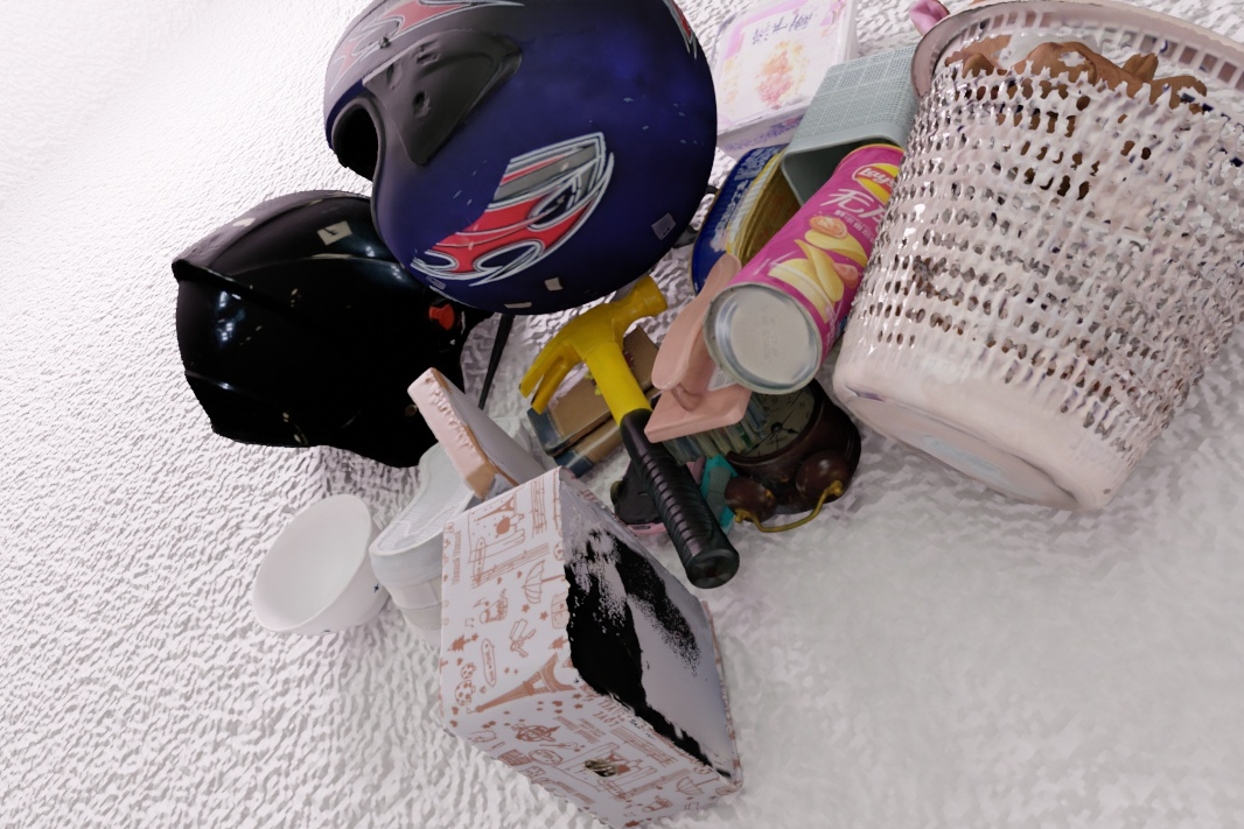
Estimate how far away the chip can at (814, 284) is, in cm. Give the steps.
Edges: (879, 143), (737, 384)
True size parallel to the image plane ≈ 16.8 cm
Size in the image = √((879 - 737)² + (384 - 143)²) = 280 px
Focal length ≈ 1070 px
Distance = focal length × true size / size in the image = 1070 × 16.8 / 280 = 64.2 cm
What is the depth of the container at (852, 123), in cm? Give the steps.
Edges: (780, 167), (914, 92)
True size parallel to the image plane ≈ 11.1 cm
Size in the image = √((914 - 780)² + (167 - 92)²) = 154 px
Distance = focal length × true size / size in the image = 1070 × 11.1 / 154 = 77.1 cm
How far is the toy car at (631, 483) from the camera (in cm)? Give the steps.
Edges: (658, 393), (613, 508)
True size parallel to the image plane ≈ 8.5 cm
Size in the image = √((658 - 613)² + (508 - 393)²) = 123 px
Distance = focal length × true size / size in the image = 1070 × 8.5 / 123 = 73.9 cm
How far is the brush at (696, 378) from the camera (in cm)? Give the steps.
Edges: (716, 261), (746, 450)
True size parallel to the image plane ≈ 11.7 cm
Size in the image = √((746 - 716)² + (450 - 261)²) = 191 px
Distance = focal length × true size / size in the image = 1070 × 11.7 / 191 = 65.5 cm
